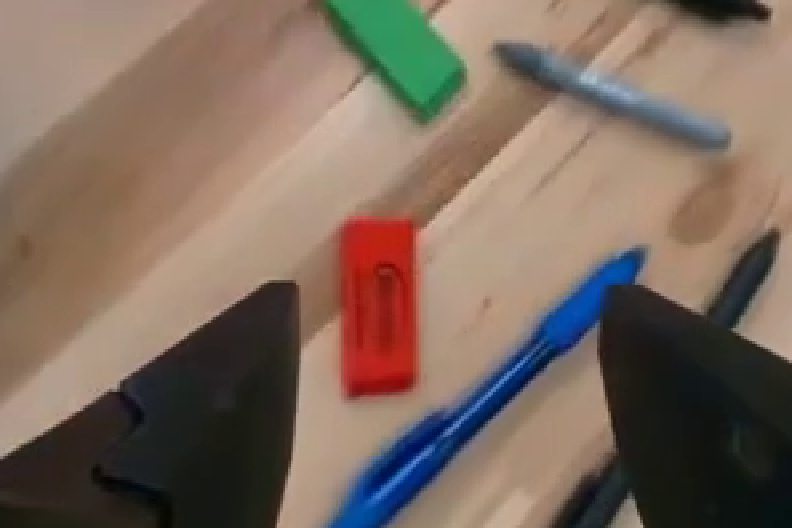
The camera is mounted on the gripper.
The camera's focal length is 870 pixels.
Figure out the length of the red eraser at column 377, row 302. about 51mm
will need to grip the red eraser at column 377, row 302, how wide is it about 22mm
Estimate the distance from the camera to the red eraser at column 377, row 302. about 247mm
